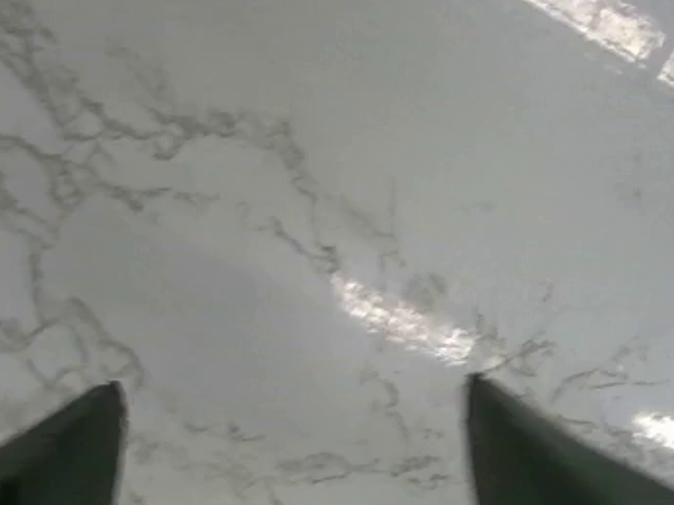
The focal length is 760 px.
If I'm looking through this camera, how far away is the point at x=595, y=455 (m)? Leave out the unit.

0.102

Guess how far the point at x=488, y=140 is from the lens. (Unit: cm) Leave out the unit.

21.6

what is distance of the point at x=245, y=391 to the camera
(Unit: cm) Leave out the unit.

22.9

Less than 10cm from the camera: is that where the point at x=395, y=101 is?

no

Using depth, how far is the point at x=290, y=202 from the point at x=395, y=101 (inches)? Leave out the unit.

1.6

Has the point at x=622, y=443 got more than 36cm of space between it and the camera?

no

